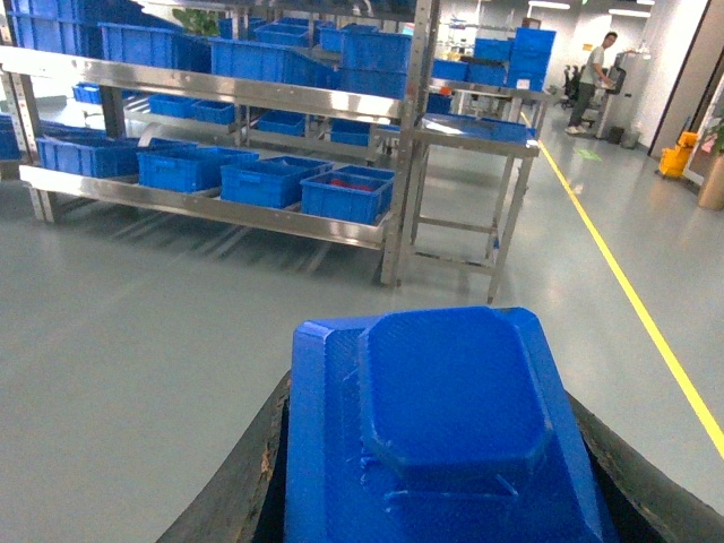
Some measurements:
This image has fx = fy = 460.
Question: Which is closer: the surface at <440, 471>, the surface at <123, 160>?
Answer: the surface at <440, 471>

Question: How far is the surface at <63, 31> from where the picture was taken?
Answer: approx. 1.95m

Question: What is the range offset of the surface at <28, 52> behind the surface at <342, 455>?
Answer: approx. 1.93m

